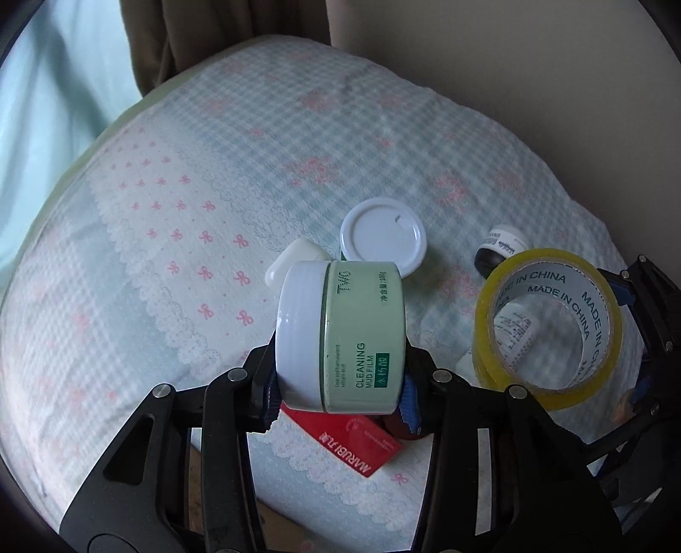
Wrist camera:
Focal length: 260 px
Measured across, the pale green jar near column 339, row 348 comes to 4.4 centimeters.
